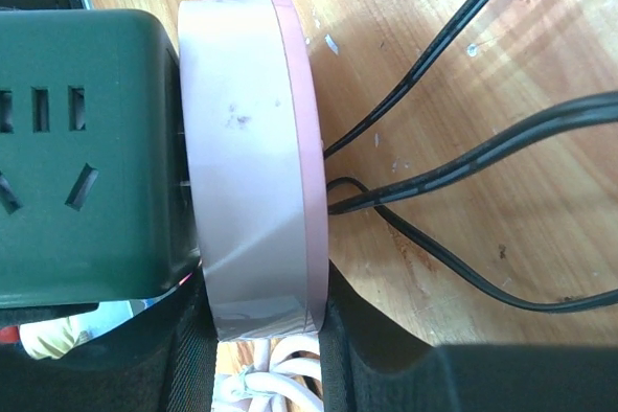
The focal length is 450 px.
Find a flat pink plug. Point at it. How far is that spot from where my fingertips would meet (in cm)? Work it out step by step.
Where the fingertips would meet: at (272, 267), depth: about 14.9 cm
Flat pink plug: at (254, 168), depth: about 9.3 cm
Ahead = object depth - fingertip depth = 9.3 - 14.9 = -5.6 cm
Right of the fingertips: about -0.1 cm
Down from the fingertips: about -2.8 cm
Total distance = sqrt(ahead^2 + right^2 + down^2) = sqrt((-5.6)^2 + (-0.1)^2 + (-2.8)^2) = 6.3 cm
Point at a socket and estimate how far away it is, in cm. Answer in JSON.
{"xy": [19, 158], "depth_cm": 8.1}
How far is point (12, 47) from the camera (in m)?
0.082
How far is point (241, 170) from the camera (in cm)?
9.2
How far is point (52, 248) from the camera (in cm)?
8.1
